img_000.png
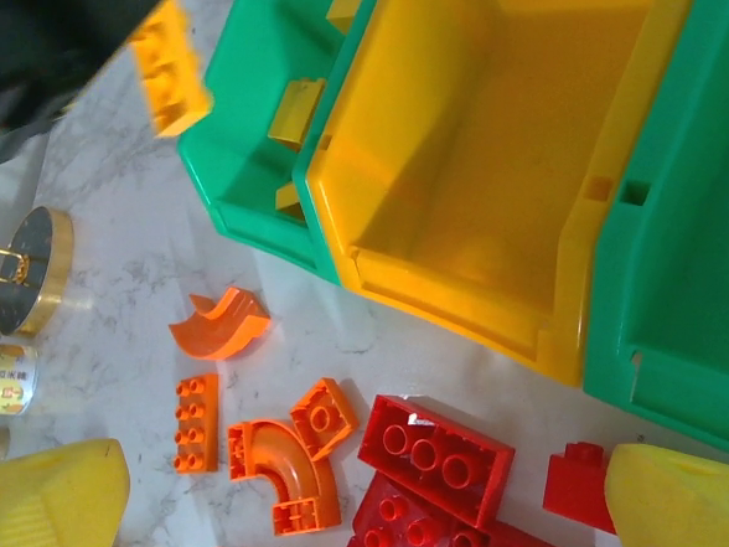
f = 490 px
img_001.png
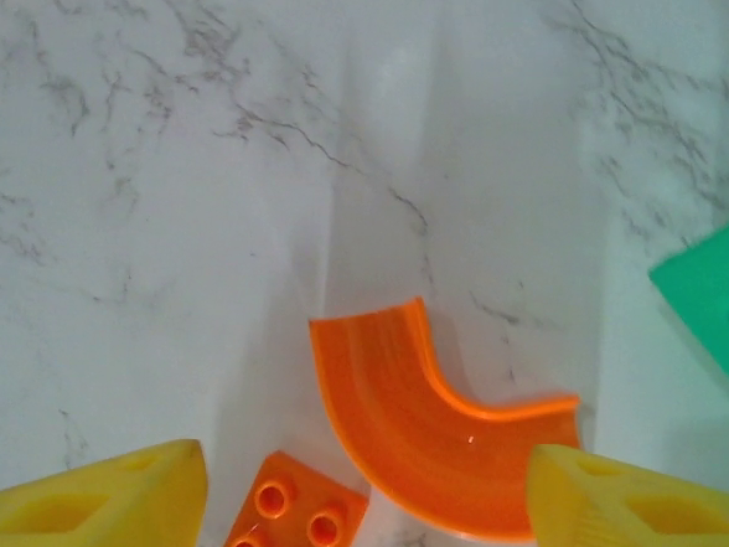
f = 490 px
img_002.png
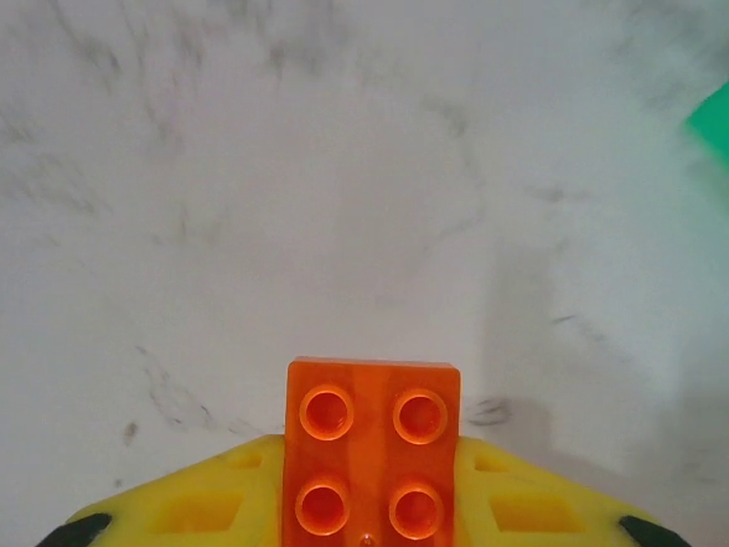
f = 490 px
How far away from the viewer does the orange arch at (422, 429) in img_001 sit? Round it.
The estimated depth of the orange arch at (422, 429) in img_001 from the camera is 13 centimetres.
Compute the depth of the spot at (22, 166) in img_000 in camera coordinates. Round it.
The picture puts the spot at (22, 166) in img_000 at a depth of 71 centimetres.
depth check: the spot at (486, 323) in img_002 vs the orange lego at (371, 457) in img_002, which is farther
Checking the spot at (486, 323) in img_002 against the orange lego at (371, 457) in img_002, the farther from the camera turns out to be the spot at (486, 323) in img_002.
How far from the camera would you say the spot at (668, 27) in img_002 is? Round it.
From the lens, the spot at (668, 27) in img_002 is about 16 centimetres away.
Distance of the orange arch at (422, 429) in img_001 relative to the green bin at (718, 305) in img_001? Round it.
Going straight from the green bin at (718, 305) in img_001 to the orange arch at (422, 429) in img_001 covers 7 centimetres.
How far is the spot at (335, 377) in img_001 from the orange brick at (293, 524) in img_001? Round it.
The actual distance between the spot at (335, 377) in img_001 and the orange brick at (293, 524) in img_001 is close to 4 centimetres.
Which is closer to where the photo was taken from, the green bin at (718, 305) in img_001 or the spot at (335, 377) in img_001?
Between the green bin at (718, 305) in img_001 and the spot at (335, 377) in img_001, the one more in the foreground is the green bin at (718, 305) in img_001.
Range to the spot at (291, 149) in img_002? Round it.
The camera sees the spot at (291, 149) in img_002 at a depth of 17 centimetres.
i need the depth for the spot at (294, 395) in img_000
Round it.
The spot at (294, 395) in img_000 appears at a camera distance of 29 centimetres.
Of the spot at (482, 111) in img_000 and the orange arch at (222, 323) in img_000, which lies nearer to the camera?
Checking the spot at (482, 111) in img_000 against the orange arch at (222, 323) in img_000, the one with less depth is the spot at (482, 111) in img_000.
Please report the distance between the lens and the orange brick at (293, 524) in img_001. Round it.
The z-distance from the camera to the orange brick at (293, 524) in img_001 is 13 centimetres.
